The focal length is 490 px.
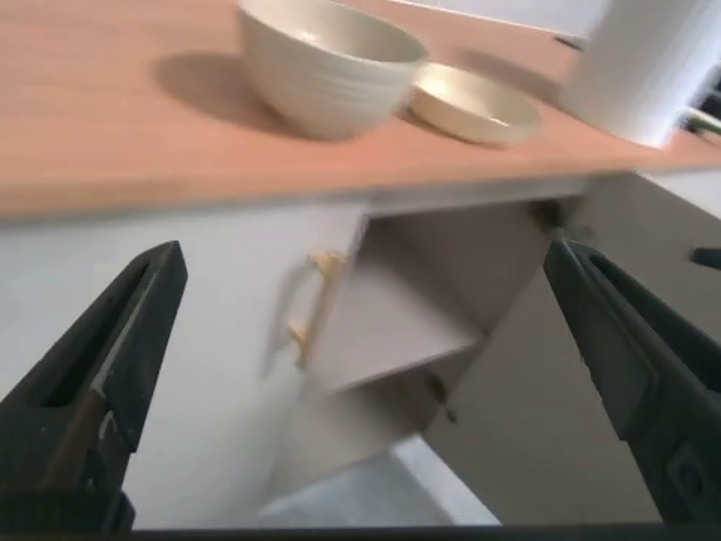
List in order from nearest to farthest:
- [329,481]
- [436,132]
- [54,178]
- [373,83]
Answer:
[54,178] → [373,83] → [436,132] → [329,481]

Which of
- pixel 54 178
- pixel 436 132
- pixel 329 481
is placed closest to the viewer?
pixel 54 178

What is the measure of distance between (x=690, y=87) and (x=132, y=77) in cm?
59.1

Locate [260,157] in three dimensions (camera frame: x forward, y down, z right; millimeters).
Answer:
(321, -75, -66)

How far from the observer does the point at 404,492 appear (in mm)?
1026

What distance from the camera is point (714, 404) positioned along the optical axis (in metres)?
0.08

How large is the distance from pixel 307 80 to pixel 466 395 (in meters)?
0.71

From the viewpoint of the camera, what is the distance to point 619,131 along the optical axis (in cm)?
61.2

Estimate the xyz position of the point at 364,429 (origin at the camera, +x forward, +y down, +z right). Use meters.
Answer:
(0.978, 0.318, 0.007)

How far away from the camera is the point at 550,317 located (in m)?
0.73

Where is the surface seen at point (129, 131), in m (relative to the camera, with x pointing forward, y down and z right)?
(0.297, -0.087, -0.144)

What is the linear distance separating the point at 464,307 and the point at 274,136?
60.2cm

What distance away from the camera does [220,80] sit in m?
0.42

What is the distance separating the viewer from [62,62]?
35.8 cm

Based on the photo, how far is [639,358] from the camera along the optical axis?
3.79 inches

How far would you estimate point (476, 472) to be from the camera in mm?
936

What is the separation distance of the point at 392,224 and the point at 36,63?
71.1 centimetres

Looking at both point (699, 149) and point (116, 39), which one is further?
point (699, 149)

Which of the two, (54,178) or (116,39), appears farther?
(116,39)

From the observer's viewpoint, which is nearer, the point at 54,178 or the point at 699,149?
the point at 54,178

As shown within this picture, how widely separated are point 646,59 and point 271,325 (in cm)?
51.6

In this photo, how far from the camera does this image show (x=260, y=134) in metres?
0.35

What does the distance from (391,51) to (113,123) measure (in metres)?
0.23
